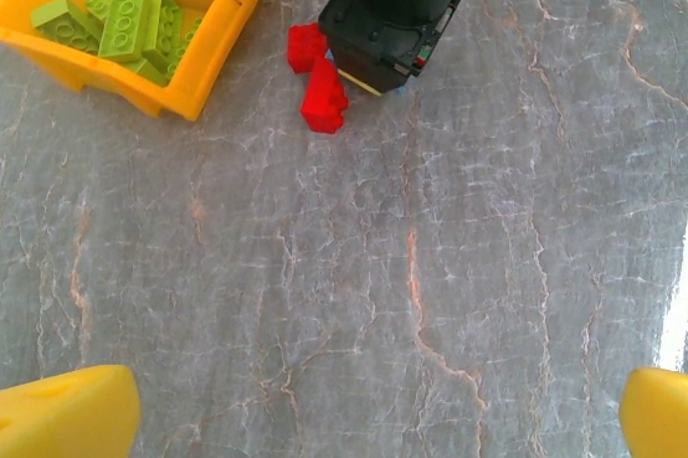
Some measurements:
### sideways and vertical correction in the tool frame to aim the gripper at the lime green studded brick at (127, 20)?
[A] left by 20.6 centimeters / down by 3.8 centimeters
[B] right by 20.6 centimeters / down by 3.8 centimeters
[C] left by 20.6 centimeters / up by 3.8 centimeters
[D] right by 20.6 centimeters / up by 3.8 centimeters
C

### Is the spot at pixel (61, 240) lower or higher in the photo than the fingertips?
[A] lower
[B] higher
B

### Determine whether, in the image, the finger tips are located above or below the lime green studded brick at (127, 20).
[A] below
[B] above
A

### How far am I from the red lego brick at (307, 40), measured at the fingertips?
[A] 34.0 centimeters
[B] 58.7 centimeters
A

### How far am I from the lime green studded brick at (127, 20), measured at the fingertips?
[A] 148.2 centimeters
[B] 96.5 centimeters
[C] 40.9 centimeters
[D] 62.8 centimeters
C

